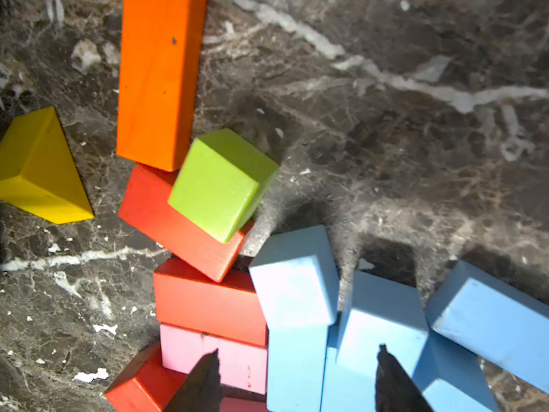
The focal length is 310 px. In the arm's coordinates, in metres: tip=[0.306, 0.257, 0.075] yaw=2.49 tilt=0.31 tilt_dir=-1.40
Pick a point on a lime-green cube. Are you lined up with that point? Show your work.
Lime-green cube: at (222, 184)
Spot straight below the gripper: (313, 304)
Gap right in the picture ~ -0.035 m
Gap up in the picture ~ 0.045 m
Picture right, in the arm's axes = (cos(yaw), sin(yaw)) = (cos(2.49), sin(2.49)) = (-0.795, 0.606)
Picture up, in the arm's axes = (-sin(yaw), cos(yaw)) = (-0.606, -0.795)
Move = gap right * picture right + gap up * picture up = -0.035 * (-0.795, 0.606) + 0.045 * (-0.606, -0.795) = (0.001, -0.057) m
Target = tip + move = (0.306, 0.257) + (0.001, -0.057) = (0.307, 0.200) m
Length of the move = sqrt(0.001**2 + (-0.057)**2) = 0.057 m
Lined up (within 0.02 m)? 0.057 >= 0.02, so no
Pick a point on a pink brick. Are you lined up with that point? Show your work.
Pink brick: at (185, 350)
Spot straight below the gripper: (313, 304)
Gap right in the picture ~ -0.072 m
Gap up in the picture ~ -0.047 m
Picture right, in the arm's axes = (cos(yaw), sin(yaw)) = (cos(2.49), sin(2.49)) = (-0.795, 0.606)
Picture up, in the arm's axes = (-sin(yaw), cos(yaw)) = (-0.606, -0.795)
Move = gap right * picture right + gap up * picture up = -0.072 * (-0.795, 0.606) + (-0.047) * (-0.606, -0.795) = (0.086, -0.006) m
Target = tip + move = (0.306, 0.257) + (0.086, -0.006) = (0.392, 0.251) m
Length of the move = sqrt(0.086**2 + (-0.006)**2) = 0.086 m
Lined up (within 0.02 m)? 0.086 >= 0.02, so no
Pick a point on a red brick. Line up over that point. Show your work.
Red brick: at (207, 302)
Spot straight below the gripper: (313, 304)
Gap right in the picture ~ -0.056 m
Gap up in the picture ~ -0.017 m
Picture right, in the arm's axes = (cos(yaw), sin(yaw)) = (cos(2.49), sin(2.49)) = (-0.795, 0.606)
Picture up, in the arm's axes = (-sin(yaw), cos(yaw)) = (-0.606, -0.795)
Move = gap right * picture right + gap up * picture up = -0.056 * (-0.795, 0.606) + (-0.017) * (-0.606, -0.795) = (0.055, -0.020) m
Target = tip + move = (0.306, 0.257) + (0.055, -0.020) = (0.361, 0.237) m
Length of the move = sqrt(0.055**2 + (-0.020)**2) = 0.059 m
Lined up to begin with (within 0.02 m)? 0.059 >= 0.02, so no
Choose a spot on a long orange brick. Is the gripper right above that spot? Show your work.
Long orange brick: at (161, 41)
Spot straight below the gripper: (313, 304)
Gap right in the picture ~ -0.066 m
Gap up in the picture ~ 0.096 m
Picture right, in the arm's axes = (cos(yaw), sin(yaw)) = (cos(2.49), sin(2.49)) = (-0.795, 0.606)
Picture up, in the arm's axes = (-sin(yaw), cos(yaw)) = (-0.606, -0.795)
Move = gap right * picture right + gap up * picture up = -0.066 * (-0.795, 0.606) + 0.096 * (-0.606, -0.795) = (-0.006, -0.116) m
Target = tip + move = (0.306, 0.257) + (-0.006, -0.116) = (0.300, 0.141) m
Length of the move = sqrt((-0.006)**2 + (-0.116)**2) = 0.116 m
Lined up (within 0.02 m)? 0.116 >= 0.02, so no
